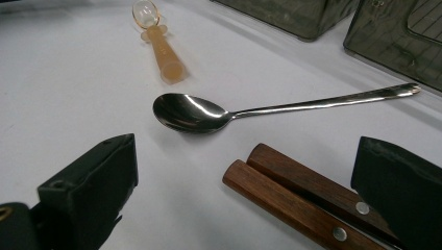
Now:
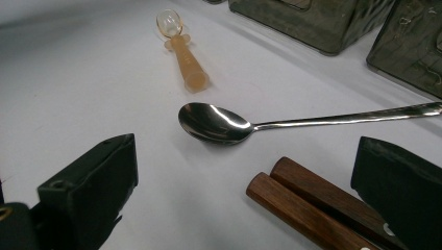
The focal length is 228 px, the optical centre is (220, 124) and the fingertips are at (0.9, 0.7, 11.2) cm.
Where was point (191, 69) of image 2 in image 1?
[166, 59]
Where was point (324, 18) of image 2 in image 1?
[301, 3]
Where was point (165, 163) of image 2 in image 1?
[142, 155]
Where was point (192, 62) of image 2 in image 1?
[168, 52]
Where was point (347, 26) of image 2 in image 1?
[323, 11]
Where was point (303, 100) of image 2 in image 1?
[281, 86]
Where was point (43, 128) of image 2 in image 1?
[15, 127]
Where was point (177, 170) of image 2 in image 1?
[154, 162]
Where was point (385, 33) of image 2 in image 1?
[360, 17]
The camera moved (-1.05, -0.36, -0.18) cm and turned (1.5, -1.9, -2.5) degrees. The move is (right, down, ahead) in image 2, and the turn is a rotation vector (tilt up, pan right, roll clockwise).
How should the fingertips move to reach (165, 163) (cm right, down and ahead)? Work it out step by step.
Match in image 1: (142, 155)
Lens distortion: small
With the camera's turn undone = (142, 155) rotated by (-1.5, 1.9, 2.5) degrees = (149, 157)
Parallax in x = 149 - 165 = -16 px
Pixels from centre = 149 - 220 = -71 px
Depth = (focal length * move right - pixels from centre * move ahead) / parallax = (228 * (-1.05) - (-71) * (-0.18)) / (-16) = (-239.4 - 12.78) / (-16) = -252.18 / (-16) = 15.8 cm
Right of the camera = (x - centre x) * depth / focal length = (165 - 220) * 15.8 / 228 = -3.8 cm
Down from the camera = (y - centre y) * depth / focal length = (163 - 124) * 15.8 / 228 = 2.7 cm
Offset = (right, down, depth) - fingertips = (-3.8, 2.7, 15.8) - (0.9, 0.7, 11.2) = (-4.7, 2.0, 4.6) cm
Between the fingers? no
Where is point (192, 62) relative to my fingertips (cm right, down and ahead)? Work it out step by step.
Match in image 1: (168, 52)
Lens distortion: small
With the camera's turn undone = (168, 52) rotated by (-1.5, 1.9, 2.5) degrees = (179, 57)
Parallax in x = 179 - 192 = -13 px
Pixels from centre = 179 - 220 = -41 px
Depth = (focal length * move right - pixels from centre * move ahead) / parallax = (228 * (-1.05) - (-41) * (-0.18)) / (-13) = (-239.4 - 7.38) / (-13) = -246.78 / (-13) = 19.0 cm
Right of the camera = (x - centre x) * depth / focal length = (192 - 220) * 19.0 / 228 = -2.3 cm
Down from the camera = (y - centre y) * depth / focal length = (62 - 124) * 19.0 / 228 = -5.2 cm
Offset = (right, down, depth) - fingertips = (-2.3, -5.2, 19.0) - (0.9, 0.7, 11.2) = (-3.2, -5.9, 7.8) cm
Between the fingers? no
